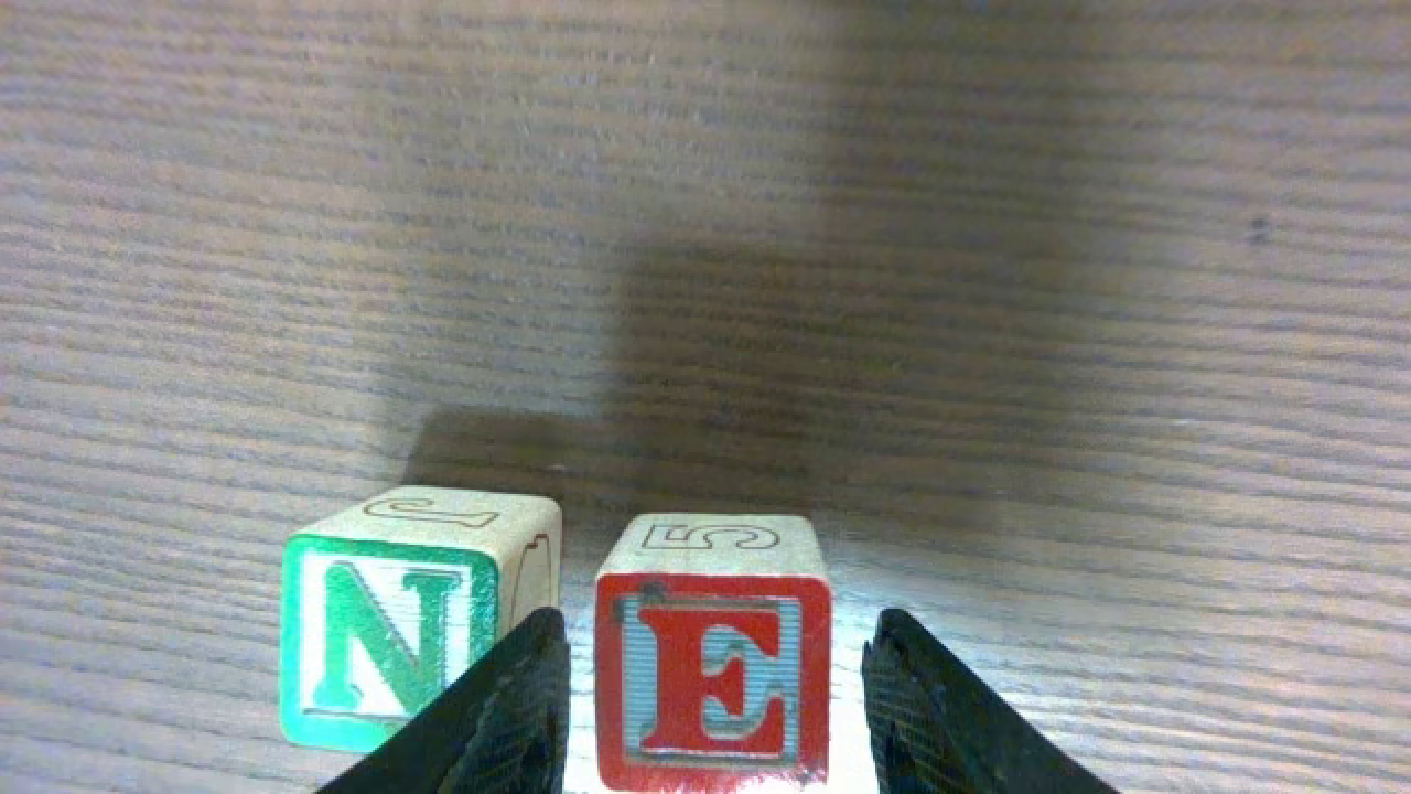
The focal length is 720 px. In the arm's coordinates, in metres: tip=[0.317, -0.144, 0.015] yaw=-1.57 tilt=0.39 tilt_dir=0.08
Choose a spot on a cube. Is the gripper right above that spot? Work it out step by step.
Cube: pixel (419, 572)
Where the gripper would land: (704, 651)
Offset right in the image ~ -0.037 m
Offset up in the image ~ 0.011 m
Image right, in the arm's axes = (cos(yaw), sin(yaw)) = (cos(-1.57), sin(-1.57)) = (0.001, -1.000)
Image up, in the arm's axes = (-sin(yaw), cos(yaw)) = (1.000, 0.001)
Move = offset right * image right + offset up * image up = -0.037 * (0.001, -1.000) + 0.011 * (1.000, 0.001) = (0.011, 0.037) m
Target = tip + move = (0.317, -0.144) + (0.011, 0.037) = (0.328, -0.107) m
Distance to move = sqrt(0.011**2 + 0.037**2) = 0.039 m
Lined up (within 0.02 m)? 0.039 >= 0.02, so no
